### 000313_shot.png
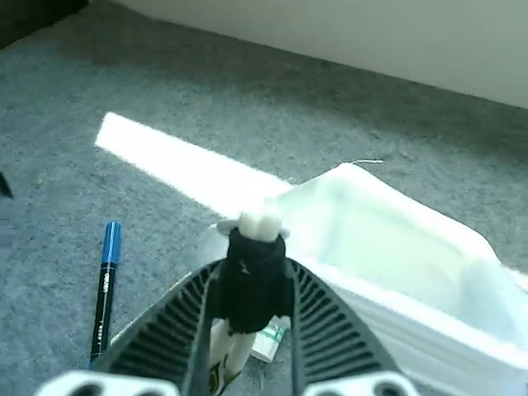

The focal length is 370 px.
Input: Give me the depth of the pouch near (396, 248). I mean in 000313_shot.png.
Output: About 11.8 inches.
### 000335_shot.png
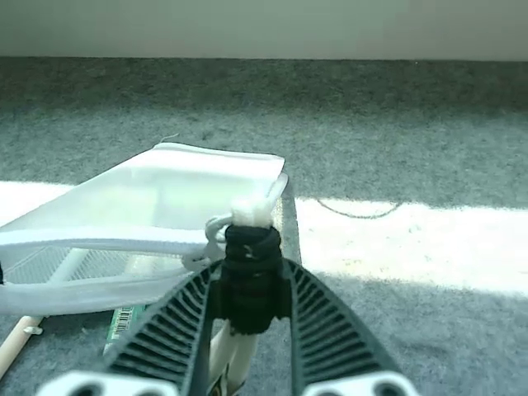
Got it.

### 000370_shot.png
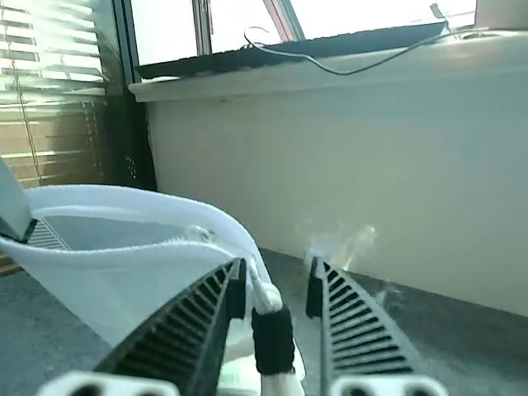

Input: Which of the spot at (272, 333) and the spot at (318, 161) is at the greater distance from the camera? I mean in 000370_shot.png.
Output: The spot at (318, 161).
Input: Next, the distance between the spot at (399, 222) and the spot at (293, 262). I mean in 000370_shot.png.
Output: About 6.4 inches.
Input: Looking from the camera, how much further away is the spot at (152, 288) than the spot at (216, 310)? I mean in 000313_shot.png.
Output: About 7.0 inches.
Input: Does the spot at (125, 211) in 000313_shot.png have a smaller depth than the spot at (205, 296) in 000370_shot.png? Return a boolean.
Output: False
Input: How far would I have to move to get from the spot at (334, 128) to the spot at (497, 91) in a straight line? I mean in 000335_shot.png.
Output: About 7.0 inches.
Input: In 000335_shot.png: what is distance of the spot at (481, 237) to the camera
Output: About 11.3 inches.
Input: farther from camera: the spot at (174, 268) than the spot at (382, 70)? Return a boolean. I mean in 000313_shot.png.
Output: False
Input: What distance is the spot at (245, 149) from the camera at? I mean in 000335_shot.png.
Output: About 14.3 inches.
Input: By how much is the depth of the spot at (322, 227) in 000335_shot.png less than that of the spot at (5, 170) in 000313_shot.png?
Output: 3.5 inches.
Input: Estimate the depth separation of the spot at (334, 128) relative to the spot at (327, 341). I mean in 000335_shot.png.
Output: About 11.1 inches.
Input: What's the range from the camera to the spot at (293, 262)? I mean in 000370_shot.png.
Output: About 20.5 inches.
